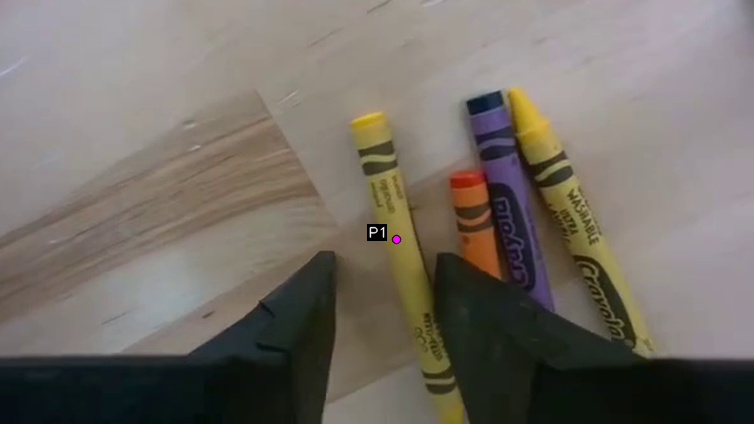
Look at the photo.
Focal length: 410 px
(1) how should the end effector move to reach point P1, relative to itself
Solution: right 0.1 centimeters; up 1.2 centimeters; back 0.5 centimeters
